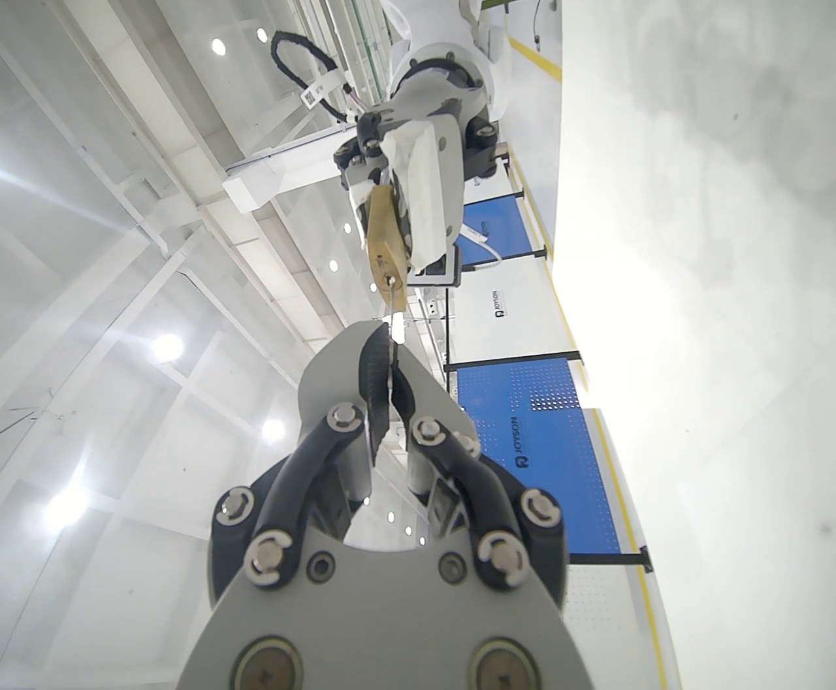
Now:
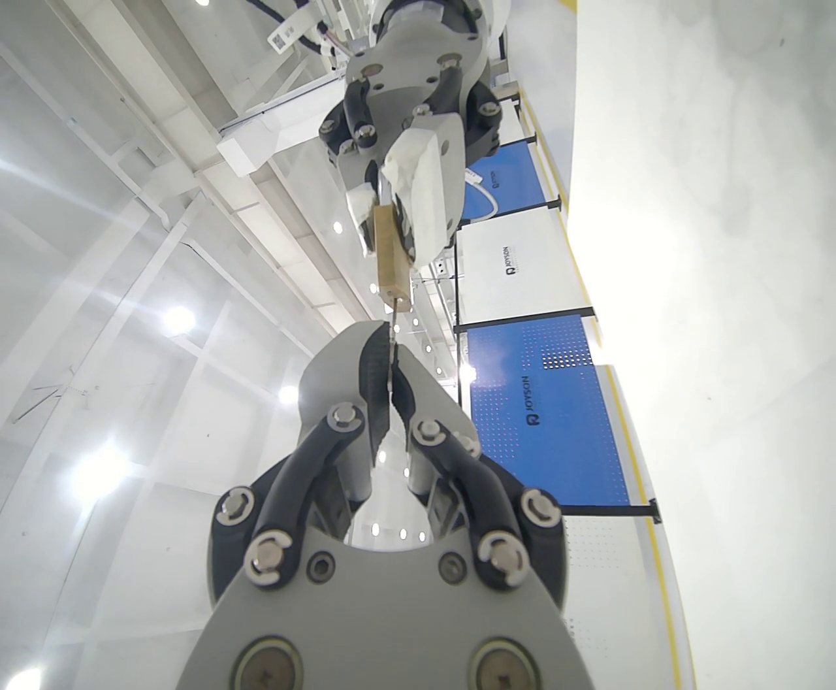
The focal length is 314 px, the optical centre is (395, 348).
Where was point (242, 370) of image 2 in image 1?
[227, 402]
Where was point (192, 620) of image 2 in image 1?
[153, 670]
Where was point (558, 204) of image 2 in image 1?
[543, 253]
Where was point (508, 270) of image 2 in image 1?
[497, 313]
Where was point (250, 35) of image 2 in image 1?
[262, 84]
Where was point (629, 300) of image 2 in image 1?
[614, 342]
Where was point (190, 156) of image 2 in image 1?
[195, 191]
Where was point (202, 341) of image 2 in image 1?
[189, 370]
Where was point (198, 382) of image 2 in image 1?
[179, 412]
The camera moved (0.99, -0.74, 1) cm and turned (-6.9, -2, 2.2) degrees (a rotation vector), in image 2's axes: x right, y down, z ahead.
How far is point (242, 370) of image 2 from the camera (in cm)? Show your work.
In image 1: (227, 402)
Lens distortion: small
With the camera's turn undone = (227, 402) rotated by (6.9, 2, -2.2) degrees = (245, 369)
Disparity in x = 245 - 242 = 3 px, too small to triangulate
Estimated depth ≈ 320.6 cm
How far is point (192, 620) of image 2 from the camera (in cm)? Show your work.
In image 1: (153, 670)
Lens distortion: too large to triangulate
Estimated depth ≈ 244.6 cm
